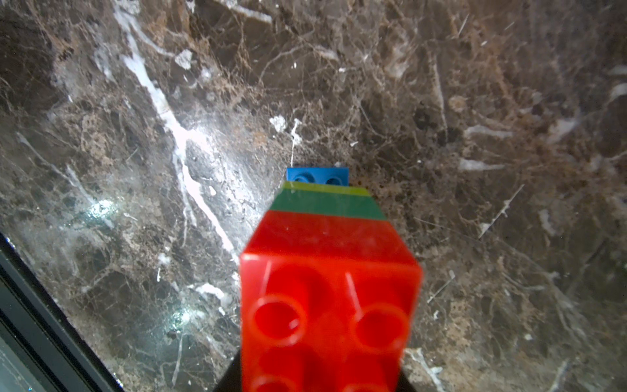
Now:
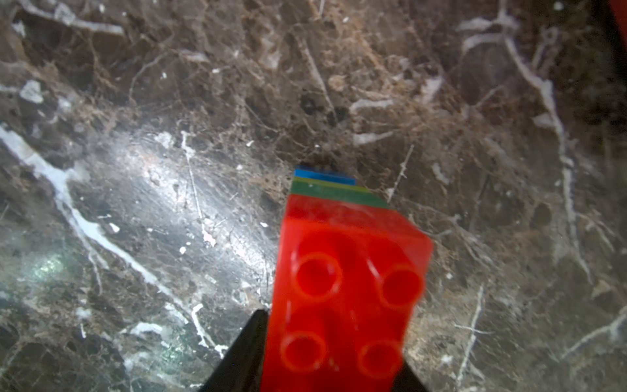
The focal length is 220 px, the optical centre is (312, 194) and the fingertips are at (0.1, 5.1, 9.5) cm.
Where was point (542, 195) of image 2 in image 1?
out of view
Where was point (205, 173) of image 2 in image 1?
[305, 162]
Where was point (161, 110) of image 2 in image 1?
[283, 96]
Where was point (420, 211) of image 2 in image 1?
[513, 256]
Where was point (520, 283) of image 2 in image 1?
[615, 374]
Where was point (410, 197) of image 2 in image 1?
[506, 238]
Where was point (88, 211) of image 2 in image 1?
[195, 171]
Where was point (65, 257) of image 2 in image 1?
[165, 206]
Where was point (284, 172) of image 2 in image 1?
[379, 179]
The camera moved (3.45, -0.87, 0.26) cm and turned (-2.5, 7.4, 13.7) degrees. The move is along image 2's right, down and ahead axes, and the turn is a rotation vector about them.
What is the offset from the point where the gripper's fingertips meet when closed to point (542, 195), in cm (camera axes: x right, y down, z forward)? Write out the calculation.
Same point in image 1: out of view, so can't triangulate
Estimated depth ≈ 14.4 cm
Right of the camera = (x − centre x) × depth / focal length = (542 − 312) × 14.4 / 220 = 15.1 cm
Down from the camera = (y − centre y) × depth / focal length = (195 − 194) × 14.4 / 220 = 0.1 cm
Offset = (right, down, depth) − fingertips = (15.1, 0.1, 14.4) − (0.1, 5.1, 9.5) = (15.0, -5.0, 4.9) cm
Is that point where the fingertips would close? no
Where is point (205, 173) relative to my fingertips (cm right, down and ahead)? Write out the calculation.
Same point in image 1: (305, 162)
Lens distortion: small
With the camera's turn undone = (305, 162) rotated by (2.5, -7.4, -13.7) degrees = (268, 158)
Shift in x = 268 − 205 = 63 px
Pixels from centre = 268 − 312 = -44 px
Depth = (focal length × move right − pixels from centre × move ahead) / shift = (220 × 3.45 − (-44) × 0.26) / 63 = (759 − (-11.44)) / 63 = 770.44 / 63 = 12.2 cm
Right of the camera = (x − centre x) × depth / focal length = (205 − 312) × 12.2 / 220 = -5.9 cm
Down from the camera = (y − centre y) × depth / focal length = (173 − 194) × 12.2 / 220 = -1.2 cm
Offset = (right, down, depth) − fingertips = (-5.9, -1.2, 12.2) − (0.1, 5.1, 9.5) = (-6.0, -6.3, 2.7) cm
Is that point where the fingertips would close? no
